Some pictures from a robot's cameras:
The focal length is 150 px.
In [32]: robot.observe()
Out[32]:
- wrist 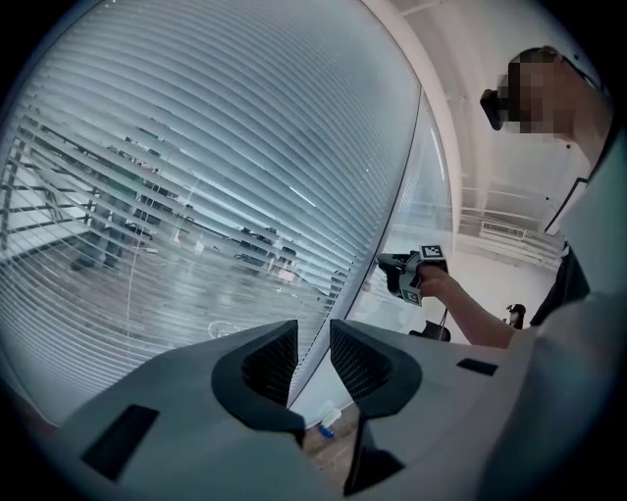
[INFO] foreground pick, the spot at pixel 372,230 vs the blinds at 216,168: the blinds at 216,168
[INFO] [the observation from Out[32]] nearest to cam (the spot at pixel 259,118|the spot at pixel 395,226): the spot at pixel 259,118
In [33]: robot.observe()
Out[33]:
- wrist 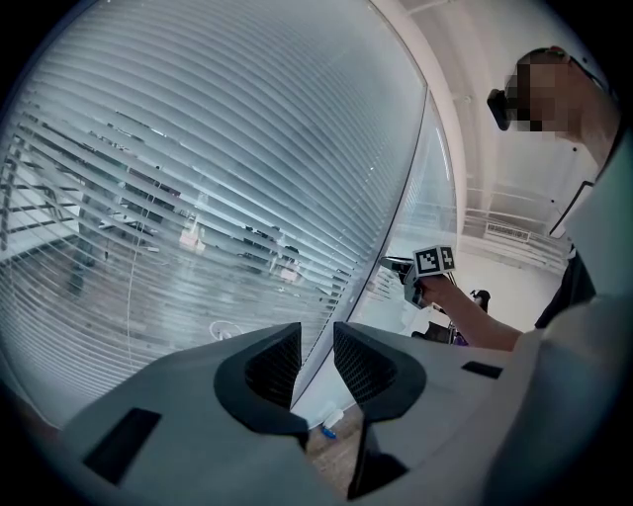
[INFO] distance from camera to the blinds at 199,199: 18.1 cm
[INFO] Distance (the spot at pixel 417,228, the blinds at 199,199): 81.4 cm
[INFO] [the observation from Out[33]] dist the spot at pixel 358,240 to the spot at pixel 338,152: 23.0 cm
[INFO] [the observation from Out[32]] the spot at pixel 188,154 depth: 15.7 cm
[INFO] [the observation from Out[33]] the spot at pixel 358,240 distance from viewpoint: 40.6 cm
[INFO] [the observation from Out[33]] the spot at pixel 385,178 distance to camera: 40.8 cm
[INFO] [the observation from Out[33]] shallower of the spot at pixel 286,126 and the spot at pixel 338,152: the spot at pixel 286,126
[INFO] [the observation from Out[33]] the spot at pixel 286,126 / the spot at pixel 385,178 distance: 32.6 cm
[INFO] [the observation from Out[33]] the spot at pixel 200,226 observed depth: 19.3 cm
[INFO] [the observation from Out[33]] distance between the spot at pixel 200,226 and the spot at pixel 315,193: 21.6 cm
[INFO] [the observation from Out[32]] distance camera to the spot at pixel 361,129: 32.4 cm
